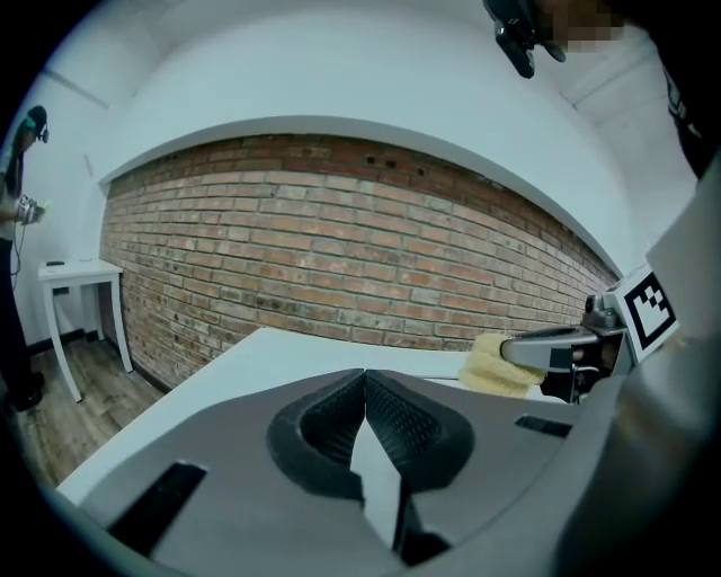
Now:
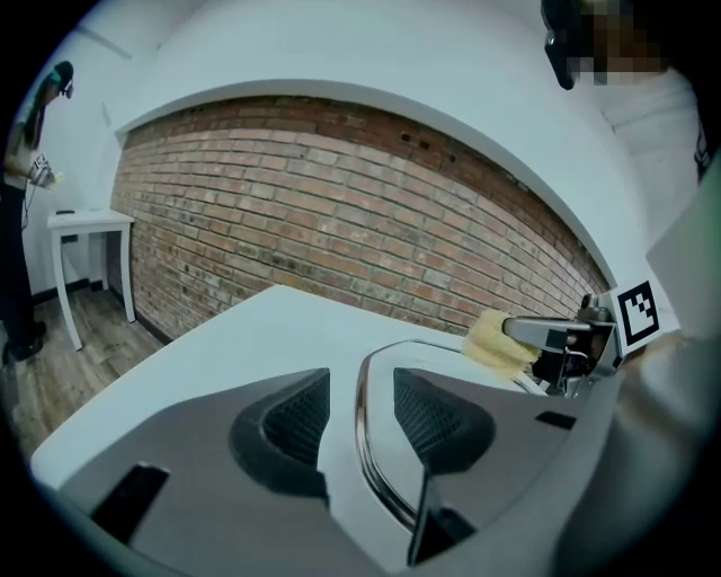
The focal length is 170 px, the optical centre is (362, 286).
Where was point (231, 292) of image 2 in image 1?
[221, 338]
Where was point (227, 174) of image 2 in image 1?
[203, 220]
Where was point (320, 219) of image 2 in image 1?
[297, 255]
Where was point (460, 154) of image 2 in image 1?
[427, 166]
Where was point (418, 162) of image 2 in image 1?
[387, 182]
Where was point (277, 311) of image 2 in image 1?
[259, 359]
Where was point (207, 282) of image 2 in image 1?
[197, 329]
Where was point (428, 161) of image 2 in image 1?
[397, 179]
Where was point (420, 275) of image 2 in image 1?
[407, 295]
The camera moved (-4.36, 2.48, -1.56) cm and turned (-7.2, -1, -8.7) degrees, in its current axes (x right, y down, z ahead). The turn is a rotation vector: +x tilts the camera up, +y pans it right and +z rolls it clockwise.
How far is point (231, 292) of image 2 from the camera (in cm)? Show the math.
Match in image 1: (221, 338)
Lens distortion: too large to triangulate
Depth ≈ 62.3 cm
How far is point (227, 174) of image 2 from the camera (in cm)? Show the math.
Match in image 1: (203, 220)
Lens distortion: too large to triangulate
Depth ≈ 51.5 cm
